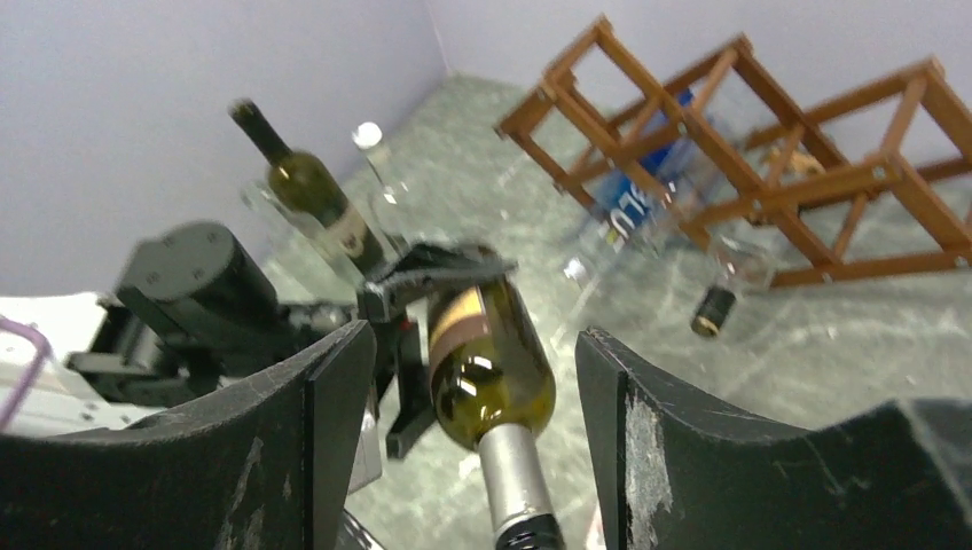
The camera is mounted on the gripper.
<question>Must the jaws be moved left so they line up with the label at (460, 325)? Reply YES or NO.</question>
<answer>YES</answer>
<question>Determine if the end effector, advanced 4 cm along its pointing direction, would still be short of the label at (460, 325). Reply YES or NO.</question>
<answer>YES</answer>
